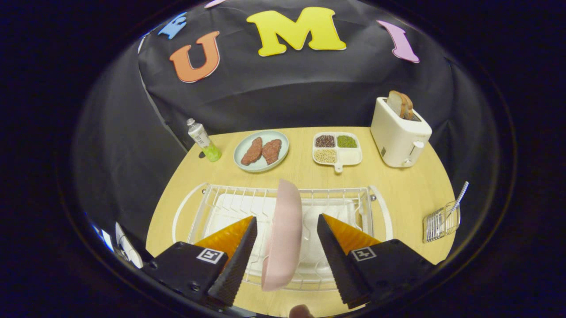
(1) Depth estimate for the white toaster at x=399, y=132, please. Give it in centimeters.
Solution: Looks like 27.4 cm.
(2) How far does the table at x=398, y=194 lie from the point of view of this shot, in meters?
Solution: The table at x=398, y=194 sits about 0.306 m away.
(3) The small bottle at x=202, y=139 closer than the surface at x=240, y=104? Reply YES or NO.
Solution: YES
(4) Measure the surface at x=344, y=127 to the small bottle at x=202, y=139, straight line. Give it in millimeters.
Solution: roughly 552 mm
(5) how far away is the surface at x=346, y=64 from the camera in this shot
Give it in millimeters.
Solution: The surface at x=346, y=64 sits about 379 mm away.
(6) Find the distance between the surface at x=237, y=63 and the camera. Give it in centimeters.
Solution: About 40.6 cm.
